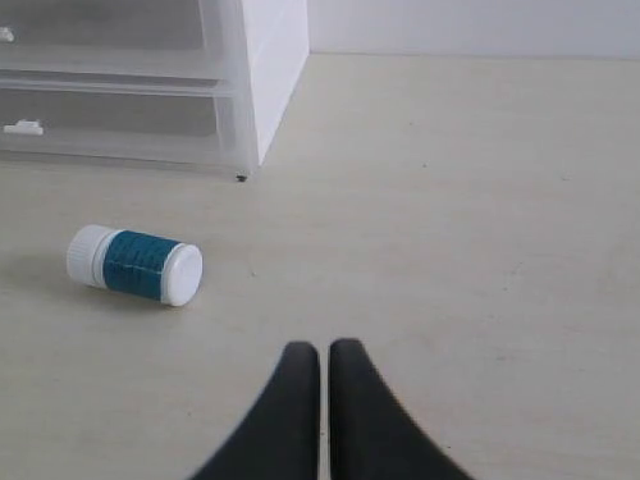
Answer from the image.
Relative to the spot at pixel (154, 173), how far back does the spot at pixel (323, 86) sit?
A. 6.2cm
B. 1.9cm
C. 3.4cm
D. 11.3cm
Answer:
D
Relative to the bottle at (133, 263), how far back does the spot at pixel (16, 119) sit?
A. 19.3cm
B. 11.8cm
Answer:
B
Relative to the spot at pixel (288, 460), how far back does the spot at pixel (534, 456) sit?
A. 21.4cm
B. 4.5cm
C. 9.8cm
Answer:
A
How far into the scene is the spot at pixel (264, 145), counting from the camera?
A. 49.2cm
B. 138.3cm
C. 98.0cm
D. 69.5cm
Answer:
A
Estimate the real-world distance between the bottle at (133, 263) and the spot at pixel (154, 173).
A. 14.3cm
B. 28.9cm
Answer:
A
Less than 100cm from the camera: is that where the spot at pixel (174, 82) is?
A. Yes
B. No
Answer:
A
